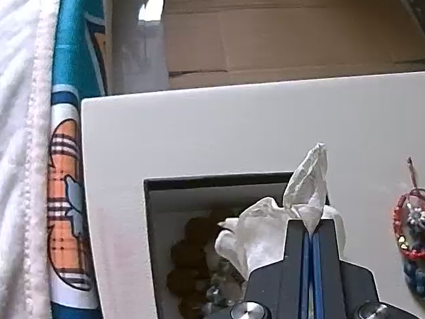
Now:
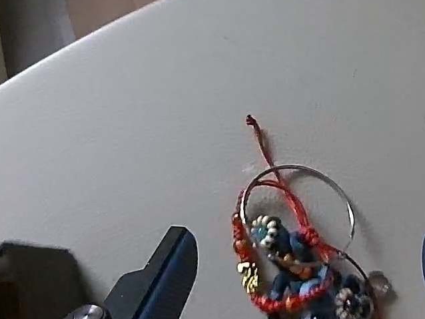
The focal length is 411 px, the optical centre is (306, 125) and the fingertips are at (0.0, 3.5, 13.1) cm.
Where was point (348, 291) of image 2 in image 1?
out of view
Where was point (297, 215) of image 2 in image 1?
out of view
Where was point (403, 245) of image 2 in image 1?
out of view
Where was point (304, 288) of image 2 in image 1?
out of view
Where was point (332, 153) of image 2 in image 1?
out of view
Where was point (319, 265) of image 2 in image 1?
out of view
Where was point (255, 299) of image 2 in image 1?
[406, 252]
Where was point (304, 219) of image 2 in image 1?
out of view
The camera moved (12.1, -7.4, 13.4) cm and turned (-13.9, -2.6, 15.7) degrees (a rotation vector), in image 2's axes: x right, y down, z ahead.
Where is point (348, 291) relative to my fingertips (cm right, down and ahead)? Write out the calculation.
Same point in image 1: out of view, so can't triangulate
Estimated depth ~ 16.2 cm
Right of the camera ~ 1.8 cm
Down from the camera ~ 7.0 cm
Offset = (right, down, depth) - fingertips = (1.8, 7.0, 16.2) - (0.0, 3.5, 13.1) = (1.8, 3.5, 3.1) cm
Is that point where the fingertips would close? no
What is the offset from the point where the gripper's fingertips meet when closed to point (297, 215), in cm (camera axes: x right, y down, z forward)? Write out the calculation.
Same point in image 1: out of view, so can't triangulate
Estimated depth ~ 17.5 cm
Right of the camera = (x - centre x) * depth / focal length = (297 - 306) * 17.5 / 411 = -0.4 cm
Down from the camera = (y - centre y) * depth / focal length = (215 - 125) * 17.5 / 411 = 3.8 cm
Offset = (right, down, depth) - fingertips = (-0.4, 3.8, 17.5) - (0.0, 3.5, 13.1) = (-0.4, 0.3, 4.4) cm
Is that point where the fingertips would close? no
